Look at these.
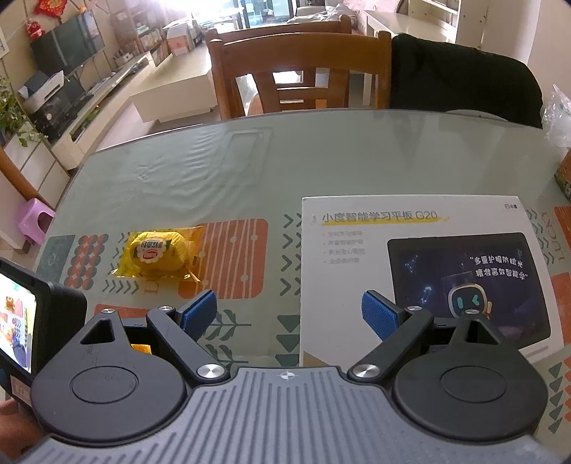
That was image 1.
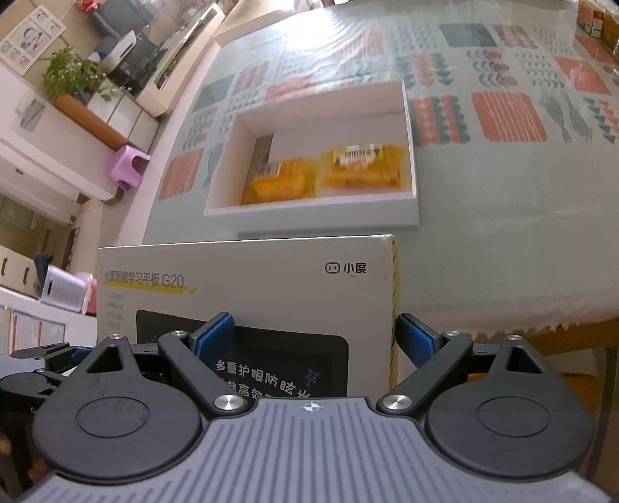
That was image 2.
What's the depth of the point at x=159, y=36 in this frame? 226.4 centimeters.
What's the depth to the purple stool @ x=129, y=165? 189.9 centimeters.
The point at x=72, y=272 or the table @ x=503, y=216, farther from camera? The point at x=72, y=272.
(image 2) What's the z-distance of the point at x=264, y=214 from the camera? 31.0 centimeters.
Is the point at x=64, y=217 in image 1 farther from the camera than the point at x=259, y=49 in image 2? No.
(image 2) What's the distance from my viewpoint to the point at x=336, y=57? 46.6 centimeters.
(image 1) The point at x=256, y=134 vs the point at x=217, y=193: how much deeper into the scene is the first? 6.5 centimeters.
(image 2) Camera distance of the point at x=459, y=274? 27.4 centimeters.
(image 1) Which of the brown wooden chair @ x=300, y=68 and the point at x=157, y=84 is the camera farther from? The point at x=157, y=84.
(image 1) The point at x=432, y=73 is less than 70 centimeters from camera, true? Yes.
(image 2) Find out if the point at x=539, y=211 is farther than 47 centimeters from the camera No.
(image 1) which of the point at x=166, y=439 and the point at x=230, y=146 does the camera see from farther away The point at x=230, y=146.
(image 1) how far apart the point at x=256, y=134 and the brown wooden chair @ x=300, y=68 23.6 centimeters.
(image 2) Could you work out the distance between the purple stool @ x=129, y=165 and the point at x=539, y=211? 248.5 centimeters.
